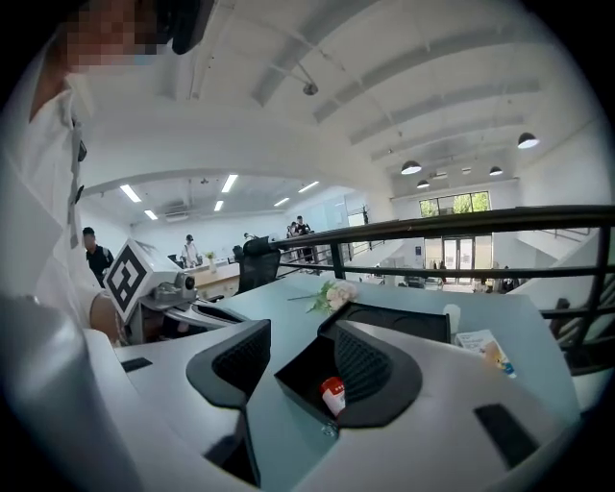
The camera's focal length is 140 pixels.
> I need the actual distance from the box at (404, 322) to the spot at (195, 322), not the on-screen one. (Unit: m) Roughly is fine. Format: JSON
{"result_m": 0.3}
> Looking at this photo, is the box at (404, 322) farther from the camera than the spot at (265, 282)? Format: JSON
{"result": false}
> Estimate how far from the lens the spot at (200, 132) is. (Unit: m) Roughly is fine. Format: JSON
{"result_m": 1.4}
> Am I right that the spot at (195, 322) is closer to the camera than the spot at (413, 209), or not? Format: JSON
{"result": true}
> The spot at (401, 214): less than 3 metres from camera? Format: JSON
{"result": false}
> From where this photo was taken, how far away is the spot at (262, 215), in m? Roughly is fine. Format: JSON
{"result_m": 5.5}
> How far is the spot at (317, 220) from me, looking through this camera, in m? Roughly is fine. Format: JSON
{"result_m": 5.2}
